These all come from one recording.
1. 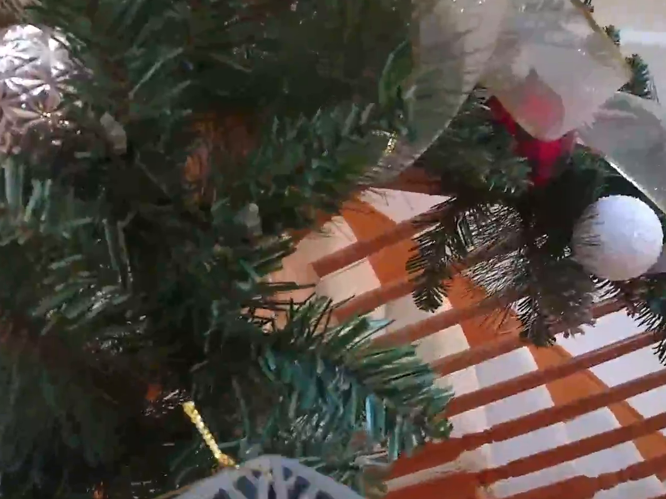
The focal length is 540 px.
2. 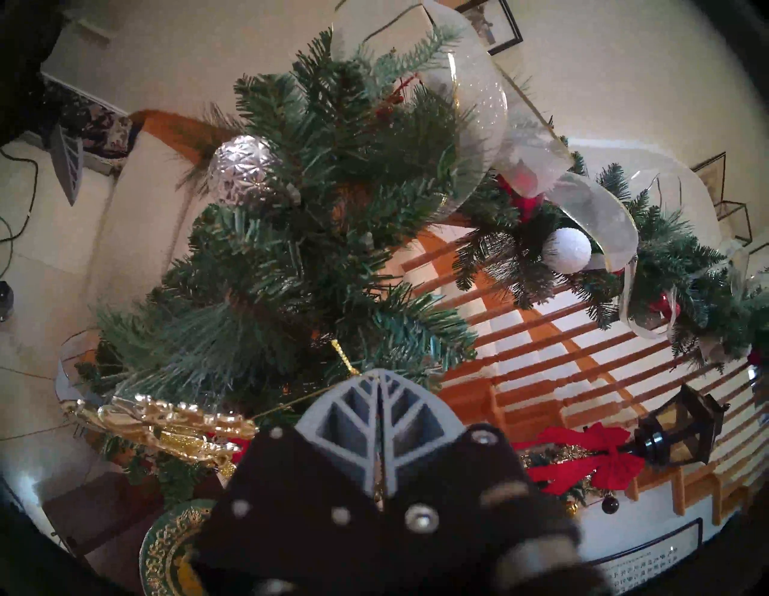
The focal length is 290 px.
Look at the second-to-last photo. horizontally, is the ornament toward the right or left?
right
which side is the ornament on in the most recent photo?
right
